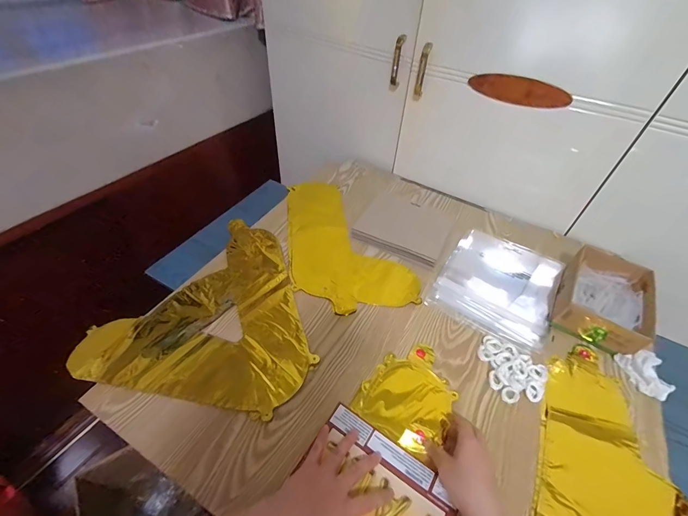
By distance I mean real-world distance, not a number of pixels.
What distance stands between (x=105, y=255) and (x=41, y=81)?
0.471m

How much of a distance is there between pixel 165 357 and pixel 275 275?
226 mm

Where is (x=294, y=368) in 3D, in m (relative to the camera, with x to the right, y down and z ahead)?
(-0.077, 0.174, 0.505)

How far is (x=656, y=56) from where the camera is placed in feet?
1.829

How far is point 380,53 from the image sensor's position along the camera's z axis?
4.223ft

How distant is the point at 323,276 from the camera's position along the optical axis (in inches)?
24.95

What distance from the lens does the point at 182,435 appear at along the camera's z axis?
437 mm

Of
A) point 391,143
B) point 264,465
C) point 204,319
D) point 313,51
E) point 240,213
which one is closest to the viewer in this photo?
point 264,465

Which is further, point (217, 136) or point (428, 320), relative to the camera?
point (217, 136)

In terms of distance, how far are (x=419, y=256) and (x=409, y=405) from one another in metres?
0.324

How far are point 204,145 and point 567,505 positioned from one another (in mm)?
1158

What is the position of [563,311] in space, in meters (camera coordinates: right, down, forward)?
(0.382, 0.093, 0.561)

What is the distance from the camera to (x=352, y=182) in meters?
0.872

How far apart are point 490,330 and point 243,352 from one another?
0.429 m

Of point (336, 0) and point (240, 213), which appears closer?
point (240, 213)

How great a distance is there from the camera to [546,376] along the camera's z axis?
1.680ft

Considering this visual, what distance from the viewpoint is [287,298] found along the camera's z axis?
596 millimetres

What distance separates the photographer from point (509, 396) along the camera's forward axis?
497 millimetres

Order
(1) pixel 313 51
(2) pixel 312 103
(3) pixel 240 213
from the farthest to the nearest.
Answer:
(2) pixel 312 103, (1) pixel 313 51, (3) pixel 240 213

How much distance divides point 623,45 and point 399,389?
72.3cm

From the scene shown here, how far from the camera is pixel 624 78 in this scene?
0.597m

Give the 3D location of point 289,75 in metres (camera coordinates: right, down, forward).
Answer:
(-0.199, -0.668, 1.183)

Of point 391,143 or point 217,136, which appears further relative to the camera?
point 217,136
